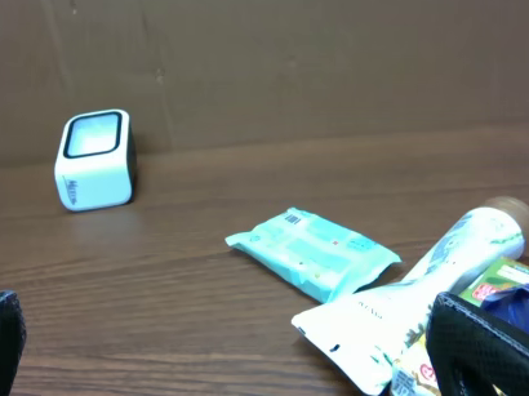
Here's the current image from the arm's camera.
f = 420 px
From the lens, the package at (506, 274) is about 28.4 cm away.
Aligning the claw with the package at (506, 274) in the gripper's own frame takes 19.3 cm to the right and 11.7 cm down.
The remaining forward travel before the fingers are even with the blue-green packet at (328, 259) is 21.2 cm.
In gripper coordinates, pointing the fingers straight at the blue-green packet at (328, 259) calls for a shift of 8.6 cm to the right and 14.8 cm down.
